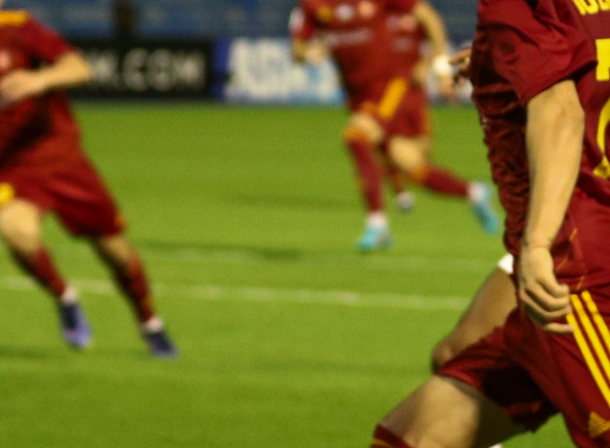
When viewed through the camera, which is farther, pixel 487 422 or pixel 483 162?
pixel 483 162

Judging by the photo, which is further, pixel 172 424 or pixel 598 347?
pixel 172 424

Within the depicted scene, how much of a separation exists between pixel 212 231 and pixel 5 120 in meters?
14.0

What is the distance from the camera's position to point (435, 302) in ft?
92.6

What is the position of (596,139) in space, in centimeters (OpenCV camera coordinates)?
(60, -17, 980)

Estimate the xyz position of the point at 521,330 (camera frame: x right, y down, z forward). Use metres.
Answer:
(0.45, 0.22, 10.04)

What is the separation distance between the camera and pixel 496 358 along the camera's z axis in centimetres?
1034

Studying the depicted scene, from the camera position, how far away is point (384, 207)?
38.7 meters

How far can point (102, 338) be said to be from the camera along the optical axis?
25.1 m

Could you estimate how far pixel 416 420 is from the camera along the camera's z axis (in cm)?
1035

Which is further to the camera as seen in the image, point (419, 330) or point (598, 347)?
point (419, 330)

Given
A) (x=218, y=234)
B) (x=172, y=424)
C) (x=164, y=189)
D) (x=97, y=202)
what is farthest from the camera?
(x=164, y=189)

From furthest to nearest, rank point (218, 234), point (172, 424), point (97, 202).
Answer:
point (218, 234) > point (97, 202) > point (172, 424)

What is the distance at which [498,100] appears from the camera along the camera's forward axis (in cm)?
978

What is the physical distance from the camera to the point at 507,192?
10.0 metres

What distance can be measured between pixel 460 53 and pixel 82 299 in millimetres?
17789

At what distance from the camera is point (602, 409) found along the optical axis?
9.81 metres

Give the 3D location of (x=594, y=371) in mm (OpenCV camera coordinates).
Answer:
(594, 302, 9805)

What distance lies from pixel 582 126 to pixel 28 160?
13850 millimetres

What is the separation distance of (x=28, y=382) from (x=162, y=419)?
2191mm

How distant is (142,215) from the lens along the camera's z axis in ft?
131

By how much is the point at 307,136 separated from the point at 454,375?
53389 mm

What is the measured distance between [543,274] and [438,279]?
70.7 feet
